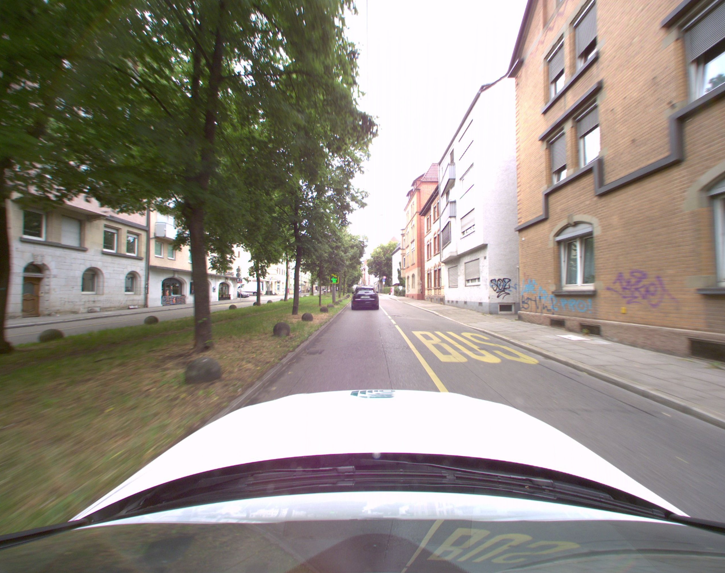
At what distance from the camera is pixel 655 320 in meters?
6.08

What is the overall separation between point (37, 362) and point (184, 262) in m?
25.7

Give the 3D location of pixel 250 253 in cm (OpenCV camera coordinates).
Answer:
(-642, -189, 1598)

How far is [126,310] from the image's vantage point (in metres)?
20.8

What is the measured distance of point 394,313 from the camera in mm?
16445

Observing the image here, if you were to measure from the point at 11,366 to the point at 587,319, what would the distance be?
529 inches

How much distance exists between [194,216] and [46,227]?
2205cm

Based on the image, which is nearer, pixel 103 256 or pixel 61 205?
pixel 61 205

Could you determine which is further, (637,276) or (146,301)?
(146,301)

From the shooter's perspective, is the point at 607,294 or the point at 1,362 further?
the point at 607,294

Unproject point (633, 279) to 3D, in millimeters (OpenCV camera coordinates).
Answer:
(6665, -176, 6556)

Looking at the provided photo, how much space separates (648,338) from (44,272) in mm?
27157

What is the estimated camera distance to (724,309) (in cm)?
486

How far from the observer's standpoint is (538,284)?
10.5m

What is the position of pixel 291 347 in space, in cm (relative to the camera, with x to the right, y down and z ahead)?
(-167, 144, 661)

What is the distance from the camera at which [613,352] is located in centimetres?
598

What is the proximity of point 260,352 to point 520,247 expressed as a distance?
11.1 m

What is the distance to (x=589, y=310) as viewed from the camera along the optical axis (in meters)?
7.96

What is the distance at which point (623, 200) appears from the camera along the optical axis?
686 centimetres

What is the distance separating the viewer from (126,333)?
866cm

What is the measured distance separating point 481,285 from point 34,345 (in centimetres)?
1756

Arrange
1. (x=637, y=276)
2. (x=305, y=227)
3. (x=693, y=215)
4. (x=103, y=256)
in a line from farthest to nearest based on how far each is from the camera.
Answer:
(x=103, y=256)
(x=305, y=227)
(x=637, y=276)
(x=693, y=215)

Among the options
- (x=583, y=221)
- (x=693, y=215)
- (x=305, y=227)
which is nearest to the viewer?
(x=693, y=215)
